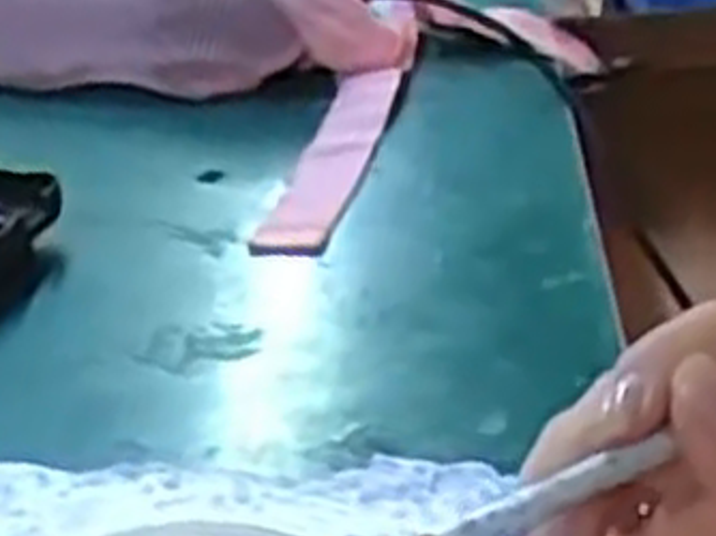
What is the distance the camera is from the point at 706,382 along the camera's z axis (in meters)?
0.278

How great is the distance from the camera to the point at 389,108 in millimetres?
727

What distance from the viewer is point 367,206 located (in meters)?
0.648

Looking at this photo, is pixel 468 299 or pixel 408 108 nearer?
pixel 468 299

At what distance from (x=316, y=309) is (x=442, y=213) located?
0.093 meters

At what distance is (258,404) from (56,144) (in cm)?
27.9

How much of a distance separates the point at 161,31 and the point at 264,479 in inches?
13.90

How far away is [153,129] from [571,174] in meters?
0.224

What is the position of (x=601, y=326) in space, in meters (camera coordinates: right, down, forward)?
(0.085, 0.021, 0.536)

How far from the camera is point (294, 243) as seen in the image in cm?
62.0

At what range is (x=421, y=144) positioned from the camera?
0.696 m

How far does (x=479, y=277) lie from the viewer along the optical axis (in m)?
0.583

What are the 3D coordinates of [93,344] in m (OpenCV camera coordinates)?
(-0.098, 0.028, 0.565)

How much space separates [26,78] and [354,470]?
422 mm

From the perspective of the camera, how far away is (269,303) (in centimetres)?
57.6

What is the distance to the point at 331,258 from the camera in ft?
1.986

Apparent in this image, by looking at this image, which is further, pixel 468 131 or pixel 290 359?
pixel 468 131

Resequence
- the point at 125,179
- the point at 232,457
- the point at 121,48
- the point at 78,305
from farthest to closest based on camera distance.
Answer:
1. the point at 121,48
2. the point at 125,179
3. the point at 78,305
4. the point at 232,457

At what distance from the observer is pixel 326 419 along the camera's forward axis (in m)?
0.499

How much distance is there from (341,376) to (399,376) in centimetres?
2.0

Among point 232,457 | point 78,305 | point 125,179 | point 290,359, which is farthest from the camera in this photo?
point 125,179

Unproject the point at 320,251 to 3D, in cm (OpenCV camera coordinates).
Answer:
(-1.5, -0.6, 61.5)
